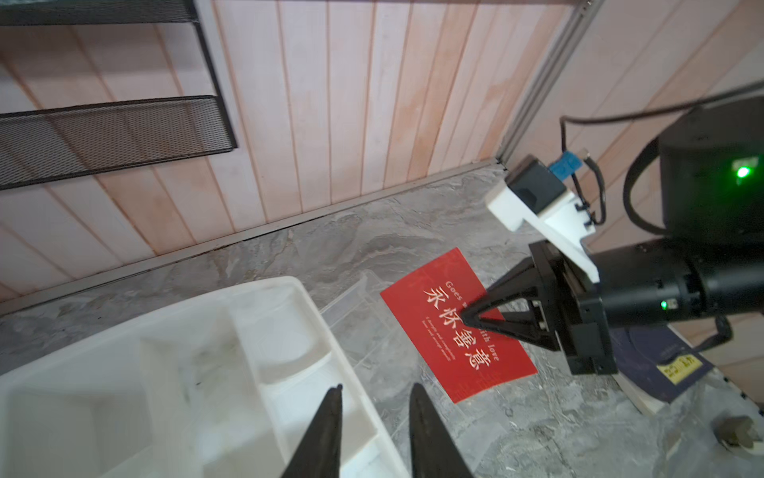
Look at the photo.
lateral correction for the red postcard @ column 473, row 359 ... Right
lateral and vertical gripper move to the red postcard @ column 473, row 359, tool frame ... Right by 9.1 cm and down by 11.3 cm
